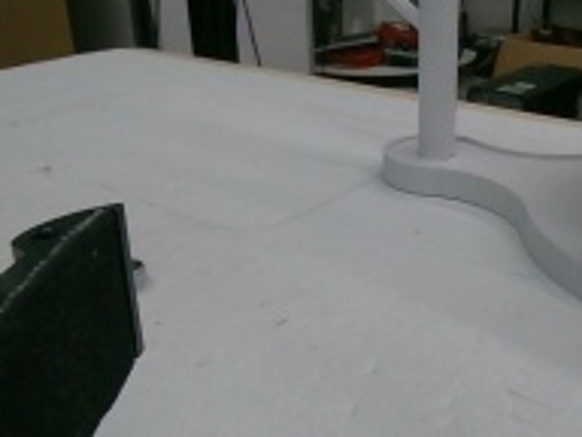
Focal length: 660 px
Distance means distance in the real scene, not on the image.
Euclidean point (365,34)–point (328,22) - 24.8 cm
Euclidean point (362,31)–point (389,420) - 355.6 cm
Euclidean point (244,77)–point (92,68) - 16.1 cm
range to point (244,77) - 58.3 cm
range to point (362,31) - 356.1 cm
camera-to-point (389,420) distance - 19.2 cm
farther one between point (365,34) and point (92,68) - point (365,34)
